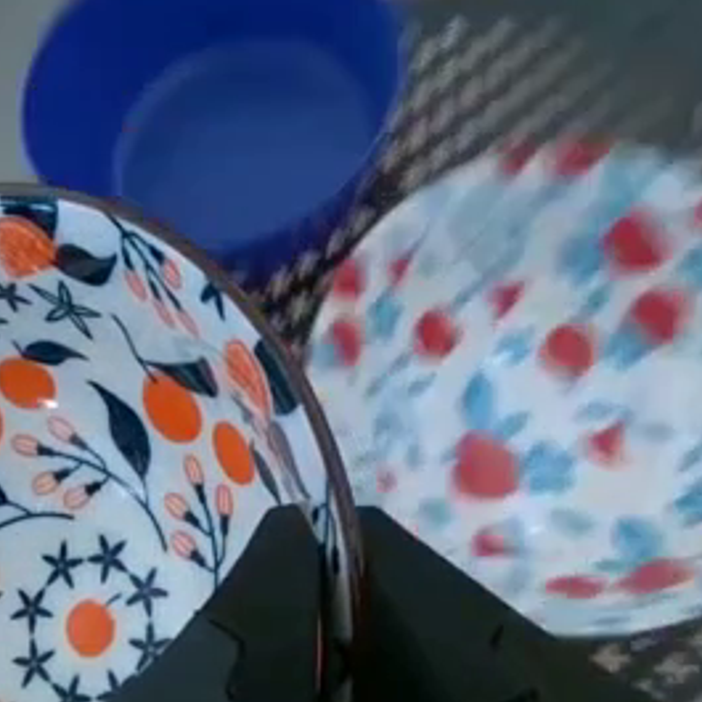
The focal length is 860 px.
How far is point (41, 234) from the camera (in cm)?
12.9
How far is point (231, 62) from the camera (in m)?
0.307
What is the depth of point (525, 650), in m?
0.068
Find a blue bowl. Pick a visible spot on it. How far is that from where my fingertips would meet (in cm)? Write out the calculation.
Where the fingertips would meet: pixel (335, 556), depth ≈ 11.0 cm
Blue bowl: pixel (215, 67), depth ≈ 30.8 cm
Ahead = object depth - fingertip depth = 30.8 - 11.0 = 19.8 cm
Right of the fingertips ≈ -2.4 cm
Down from the fingertips ≈ -14.1 cm
Straight-line distance = √(ahead² + right² + down²) = √(19.8² + (-2.4)² + (-14.1)²) = 24.4 cm
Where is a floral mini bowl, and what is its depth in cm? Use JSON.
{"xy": [586, 356], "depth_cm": 23.7}
